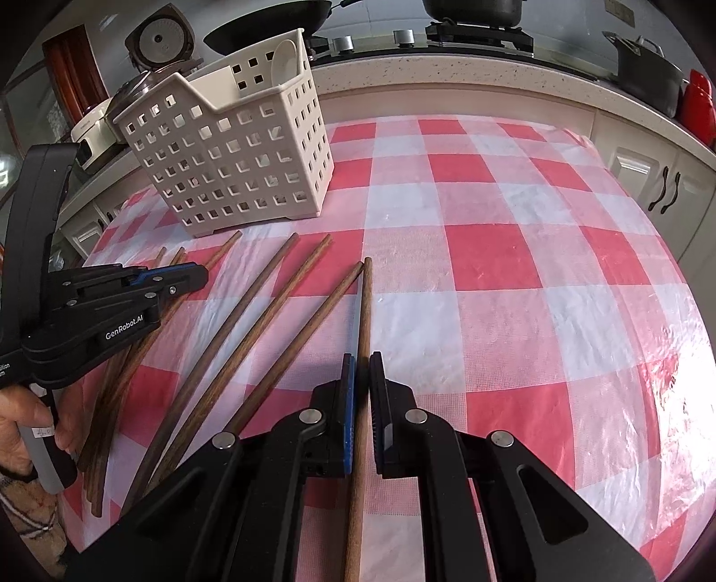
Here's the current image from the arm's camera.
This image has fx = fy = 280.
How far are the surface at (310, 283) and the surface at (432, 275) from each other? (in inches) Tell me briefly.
Estimated: 3.0 inches.

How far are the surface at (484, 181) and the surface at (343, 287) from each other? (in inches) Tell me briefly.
Estimated: 6.2 inches.

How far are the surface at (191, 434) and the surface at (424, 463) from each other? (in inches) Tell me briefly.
Estimated: 5.2 inches.

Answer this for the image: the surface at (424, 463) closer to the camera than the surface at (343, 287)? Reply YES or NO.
YES

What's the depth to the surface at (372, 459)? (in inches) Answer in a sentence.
The depth is 4.2 inches.

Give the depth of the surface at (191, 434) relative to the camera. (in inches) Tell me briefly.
Depth: 4.7 inches.

